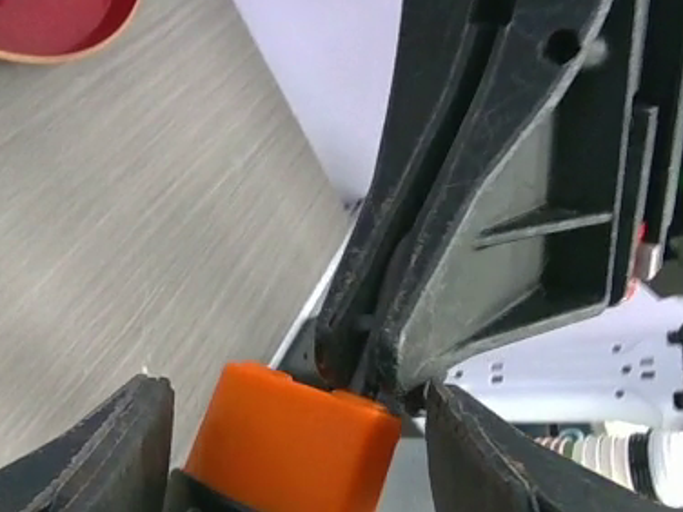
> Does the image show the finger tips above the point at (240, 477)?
yes
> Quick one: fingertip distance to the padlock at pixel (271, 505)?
2.9 centimetres
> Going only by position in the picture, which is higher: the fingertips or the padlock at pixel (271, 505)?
the fingertips
